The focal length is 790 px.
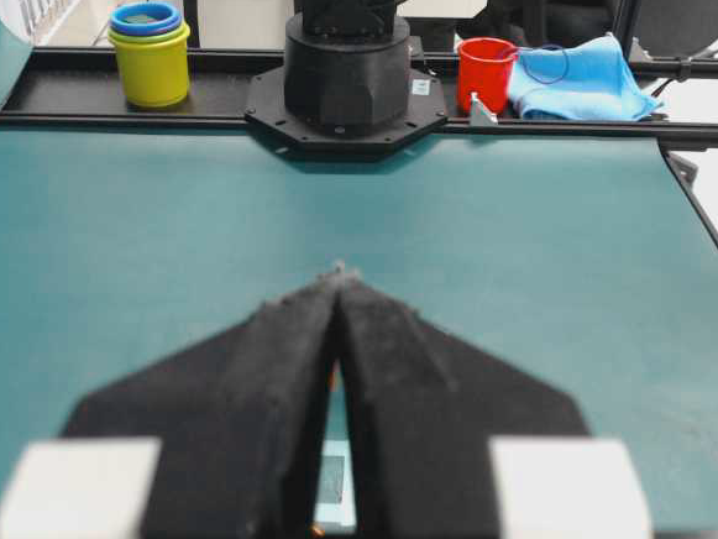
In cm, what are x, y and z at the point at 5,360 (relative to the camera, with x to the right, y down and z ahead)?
(-18.1, 4.6, 39.5)

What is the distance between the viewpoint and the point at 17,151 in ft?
1.873

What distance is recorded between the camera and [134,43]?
1.975ft

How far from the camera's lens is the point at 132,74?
0.620 m

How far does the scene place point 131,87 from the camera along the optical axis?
2.066ft

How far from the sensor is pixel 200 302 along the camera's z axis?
437 millimetres

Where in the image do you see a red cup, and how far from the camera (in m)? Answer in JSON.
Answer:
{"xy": [487, 72], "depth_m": 0.619}

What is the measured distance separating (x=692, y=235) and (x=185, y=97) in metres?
0.407

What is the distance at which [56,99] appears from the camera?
2.119ft

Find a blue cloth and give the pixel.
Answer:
(574, 82)

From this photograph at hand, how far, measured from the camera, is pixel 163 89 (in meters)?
0.631

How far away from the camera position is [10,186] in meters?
0.532

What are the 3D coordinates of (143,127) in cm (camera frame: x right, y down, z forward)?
(-16.7, -11.0, 60.3)
